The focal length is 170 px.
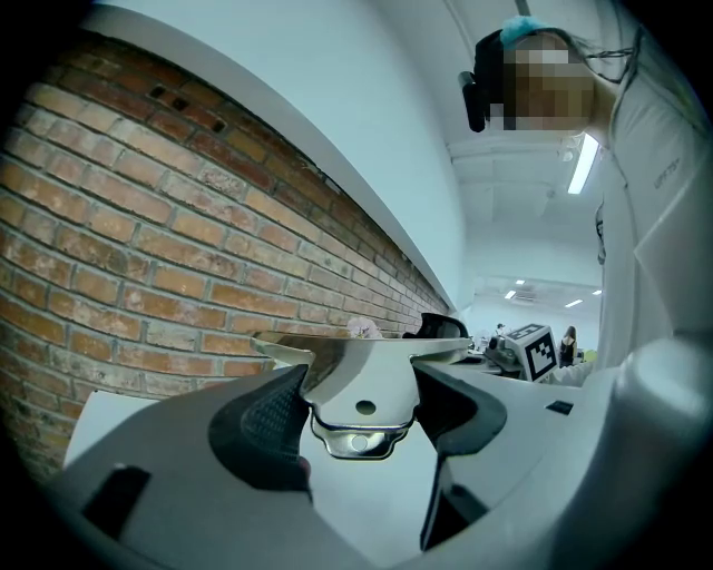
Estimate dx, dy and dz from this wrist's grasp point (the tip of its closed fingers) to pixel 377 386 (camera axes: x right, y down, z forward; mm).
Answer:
(1, -6, -39)

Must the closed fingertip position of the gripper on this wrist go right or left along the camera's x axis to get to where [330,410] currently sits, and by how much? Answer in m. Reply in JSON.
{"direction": "left", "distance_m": 0.020}

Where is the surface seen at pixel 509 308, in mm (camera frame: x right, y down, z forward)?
(3855, 635, 3399)

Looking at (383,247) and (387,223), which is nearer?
(387,223)

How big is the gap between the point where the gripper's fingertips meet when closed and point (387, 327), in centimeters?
83.5

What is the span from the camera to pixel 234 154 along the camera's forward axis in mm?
273

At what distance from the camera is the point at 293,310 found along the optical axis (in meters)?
0.459

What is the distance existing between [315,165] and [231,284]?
1.357 ft

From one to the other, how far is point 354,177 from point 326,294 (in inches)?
14.53

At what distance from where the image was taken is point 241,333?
0.348 meters

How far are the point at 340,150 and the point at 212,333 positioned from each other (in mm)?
516

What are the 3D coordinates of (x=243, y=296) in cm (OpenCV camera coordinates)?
(-26.7, 3.0, 34.8)

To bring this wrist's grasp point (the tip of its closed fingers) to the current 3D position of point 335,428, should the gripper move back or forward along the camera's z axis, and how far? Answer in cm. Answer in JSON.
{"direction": "back", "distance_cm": 5.5}

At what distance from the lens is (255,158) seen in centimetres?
31.3

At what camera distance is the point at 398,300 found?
3.210ft

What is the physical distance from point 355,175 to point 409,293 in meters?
0.850

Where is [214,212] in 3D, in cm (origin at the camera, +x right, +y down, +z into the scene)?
(-30.1, -15.1, 27.4)

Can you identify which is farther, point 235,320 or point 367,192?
point 367,192

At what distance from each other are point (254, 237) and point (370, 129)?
467 millimetres

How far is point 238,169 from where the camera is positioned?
0.957 ft

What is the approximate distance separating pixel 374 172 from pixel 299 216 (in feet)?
0.863

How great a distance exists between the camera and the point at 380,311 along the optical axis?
2.721 feet

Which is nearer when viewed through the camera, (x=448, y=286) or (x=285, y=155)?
(x=285, y=155)

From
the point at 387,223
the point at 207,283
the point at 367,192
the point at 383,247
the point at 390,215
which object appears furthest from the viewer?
the point at 383,247

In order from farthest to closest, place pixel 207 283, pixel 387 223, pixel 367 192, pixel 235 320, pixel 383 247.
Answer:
pixel 383 247 > pixel 387 223 > pixel 367 192 > pixel 235 320 > pixel 207 283

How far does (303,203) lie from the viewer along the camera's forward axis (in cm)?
43.9

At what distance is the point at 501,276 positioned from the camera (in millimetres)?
2249
